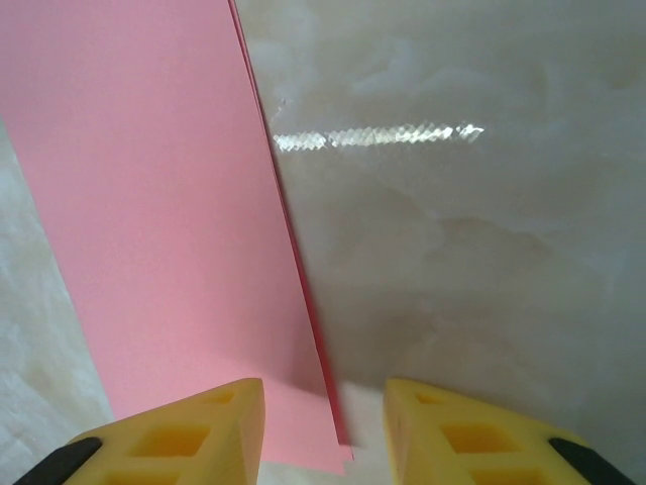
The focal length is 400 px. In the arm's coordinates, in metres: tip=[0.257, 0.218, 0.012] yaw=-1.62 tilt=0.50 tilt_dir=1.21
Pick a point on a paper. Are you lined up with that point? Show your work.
Paper: pixel (162, 222)
Going straight down, the gripper lands at: (334, 385)
Offset right in the picture ~ -0.052 m
Offset up in the picture ~ 0.036 m
Picture right, in the arm's axes = (cos(yaw), sin(yaw)) = (cos(-1.62), sin(-1.62)) = (-0.049, -0.999)
Picture up, in the arm's axes = (-sin(yaw), cos(yaw)) = (0.999, -0.049)
Move = offset right * picture right + offset up * picture up = -0.052 * (-0.049, -0.999) + 0.036 * (0.999, -0.049) = (0.039, 0.050) m
New position = tip + move = (0.257, 0.218) + (0.039, 0.050) = (0.296, 0.268) m
Distance to move = sqrt(0.039**2 + 0.050**2) = 0.063 m
Lined up (within 0.02 m)? 0.063 >= 0.02, so no
